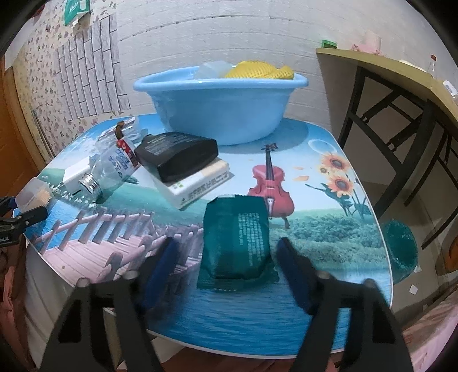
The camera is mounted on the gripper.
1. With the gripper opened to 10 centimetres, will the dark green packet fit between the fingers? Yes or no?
Yes
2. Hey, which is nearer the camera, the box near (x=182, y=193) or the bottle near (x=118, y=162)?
The box
